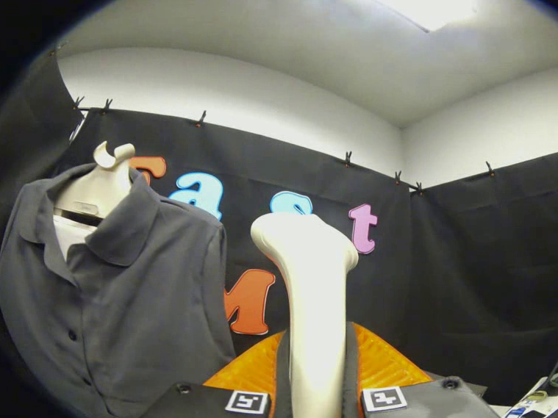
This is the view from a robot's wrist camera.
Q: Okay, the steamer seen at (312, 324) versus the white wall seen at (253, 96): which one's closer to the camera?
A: Looks like the steamer.
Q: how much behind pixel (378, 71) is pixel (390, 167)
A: Estimated 43.6 cm.
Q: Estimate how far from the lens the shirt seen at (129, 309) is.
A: 23.4 cm, roughly.
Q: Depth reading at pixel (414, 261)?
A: Its depth is about 126.1 cm.
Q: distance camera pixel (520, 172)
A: Estimated at 75.7 cm.
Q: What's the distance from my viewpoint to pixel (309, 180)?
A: 123.2 cm, roughly.
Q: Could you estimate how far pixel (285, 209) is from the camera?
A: That's 112.2 cm.
